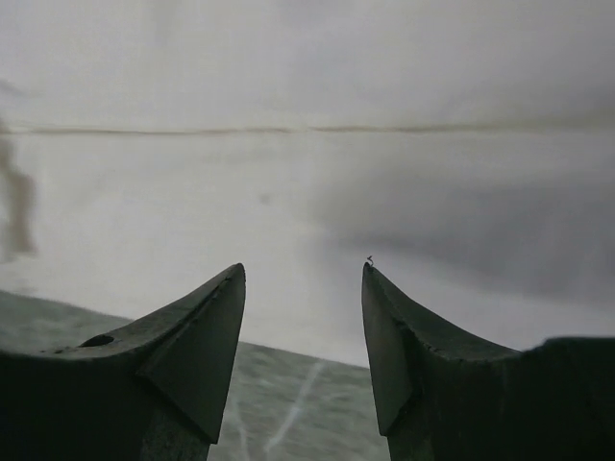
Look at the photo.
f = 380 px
### Nearer to camera: the point at column 576, row 46, or the point at column 394, row 395?
I'd say the point at column 394, row 395.

### The point at column 79, row 241 — depth?
Close to 24.0 centimeters.

### The point at column 394, row 395 to the point at column 576, row 46, how far?
It's about 12.4 centimeters.

### What distance separates the point at column 189, row 432 from the camera?
8.7 centimeters from the camera.

